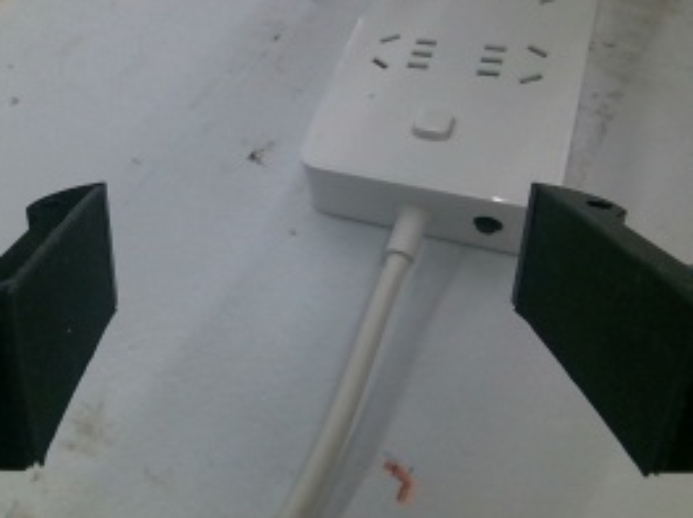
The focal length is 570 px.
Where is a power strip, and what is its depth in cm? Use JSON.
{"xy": [443, 126], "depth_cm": 19.1}
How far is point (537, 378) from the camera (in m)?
0.171
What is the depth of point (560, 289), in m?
0.094
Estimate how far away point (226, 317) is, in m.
0.209
